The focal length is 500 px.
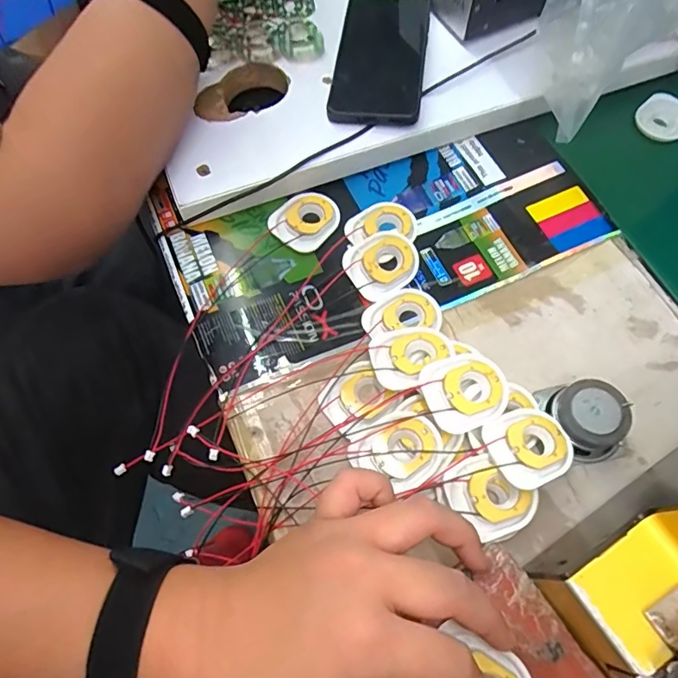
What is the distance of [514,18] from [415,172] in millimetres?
173

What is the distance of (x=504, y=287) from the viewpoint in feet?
1.307

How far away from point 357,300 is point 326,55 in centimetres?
24.0

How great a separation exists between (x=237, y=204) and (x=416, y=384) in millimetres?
213

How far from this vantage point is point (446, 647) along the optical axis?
216 millimetres

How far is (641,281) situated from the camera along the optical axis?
0.384m

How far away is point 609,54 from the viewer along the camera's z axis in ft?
1.191

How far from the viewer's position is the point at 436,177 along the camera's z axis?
44.4 cm

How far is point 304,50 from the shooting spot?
46.0cm

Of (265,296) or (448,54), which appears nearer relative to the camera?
(265,296)

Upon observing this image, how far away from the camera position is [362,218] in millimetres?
418

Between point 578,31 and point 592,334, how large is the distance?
0.215 meters

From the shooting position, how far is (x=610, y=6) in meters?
0.336

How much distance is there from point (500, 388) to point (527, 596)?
0.405 feet

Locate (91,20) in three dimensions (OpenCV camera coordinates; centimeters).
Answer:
(-17.2, -22.1, 34.7)

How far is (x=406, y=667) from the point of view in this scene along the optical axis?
7.97 inches

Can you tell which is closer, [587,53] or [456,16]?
[587,53]

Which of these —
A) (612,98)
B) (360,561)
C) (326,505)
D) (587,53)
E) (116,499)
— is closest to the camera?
(360,561)

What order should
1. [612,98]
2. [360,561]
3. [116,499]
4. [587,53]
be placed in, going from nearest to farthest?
[360,561] → [587,53] → [116,499] → [612,98]

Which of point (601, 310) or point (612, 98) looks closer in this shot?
point (601, 310)

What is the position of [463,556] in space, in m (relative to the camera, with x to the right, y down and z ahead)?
(0.065, 0.114, 0.261)

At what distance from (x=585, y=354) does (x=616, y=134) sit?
10.06 inches

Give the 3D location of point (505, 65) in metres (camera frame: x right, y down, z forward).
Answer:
(0.156, -0.255, 0.466)
